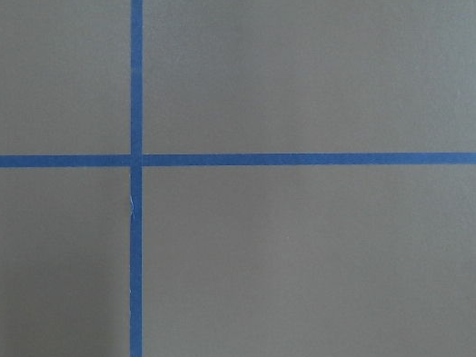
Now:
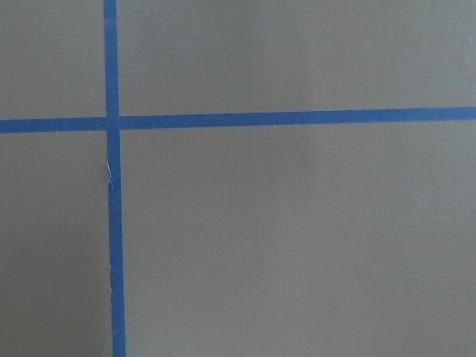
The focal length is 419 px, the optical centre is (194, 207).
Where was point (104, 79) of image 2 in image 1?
[130, 121]
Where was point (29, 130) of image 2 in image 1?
[60, 165]
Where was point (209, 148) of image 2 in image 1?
[222, 184]
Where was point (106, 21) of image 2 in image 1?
[133, 70]
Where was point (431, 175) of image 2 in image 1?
[423, 213]
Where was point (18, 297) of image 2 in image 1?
[44, 317]
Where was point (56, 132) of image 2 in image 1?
[85, 167]
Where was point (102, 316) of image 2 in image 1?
[121, 337]
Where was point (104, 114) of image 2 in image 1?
[129, 152]
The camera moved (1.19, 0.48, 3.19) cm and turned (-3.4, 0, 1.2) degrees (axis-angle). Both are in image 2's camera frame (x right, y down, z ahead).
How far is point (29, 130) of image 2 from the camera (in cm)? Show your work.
Match in image 1: (60, 165)
Lens distortion: small
Corrected for the turn = (60, 165) rotated by (3.4, 0, -1.2) degrees = (58, 143)
Parallax in x = 58 - 29 = 29 px
Pixels from centre = 58 - 194 = -136 px
Depth = (focal length · move right - pixels from centre · move ahead) / parallax = (419 · 1.19 - (-136) · 3.19) / 29 = (498.61 - (-433.84)) / 29 = 932.45 / 29 = 32.2 cm
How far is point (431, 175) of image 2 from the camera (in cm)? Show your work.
Match in image 1: (423, 213)
Lens distortion: small
Corrected for the turn = (423, 213) rotated by (3.4, 0, -1.2) degrees = (423, 183)
Parallax in x = 423 - 431 = -8 px, too small to triangulate
Depth ≈ 32.9 cm
